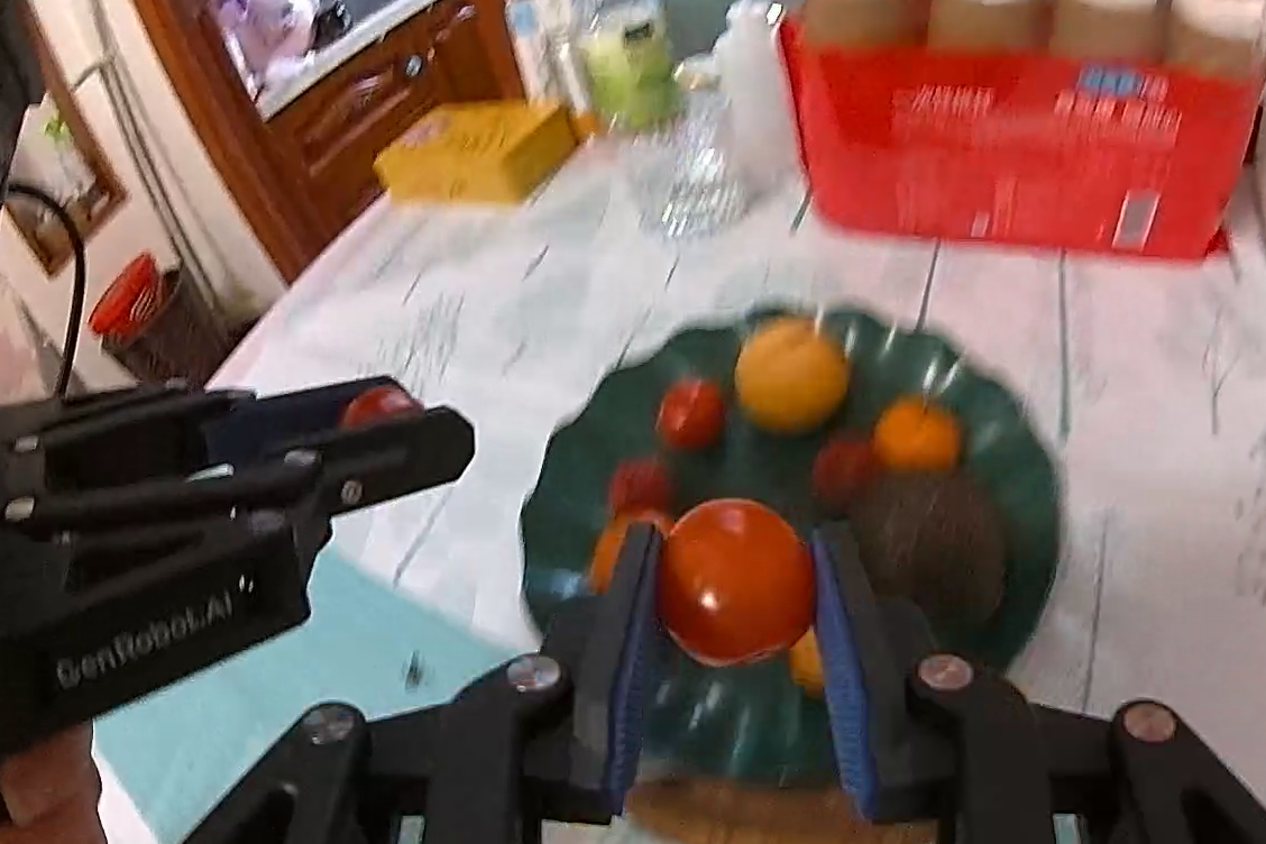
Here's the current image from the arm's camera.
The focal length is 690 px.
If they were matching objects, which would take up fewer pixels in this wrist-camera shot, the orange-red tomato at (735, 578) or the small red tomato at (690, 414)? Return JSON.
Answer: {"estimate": "the small red tomato"}
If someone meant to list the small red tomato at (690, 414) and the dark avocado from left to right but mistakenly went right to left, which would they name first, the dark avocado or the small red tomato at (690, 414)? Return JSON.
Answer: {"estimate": "the dark avocado"}
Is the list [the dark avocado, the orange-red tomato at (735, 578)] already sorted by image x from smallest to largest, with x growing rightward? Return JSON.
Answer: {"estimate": "no"}
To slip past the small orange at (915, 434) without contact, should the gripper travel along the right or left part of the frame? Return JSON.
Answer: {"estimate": "left"}
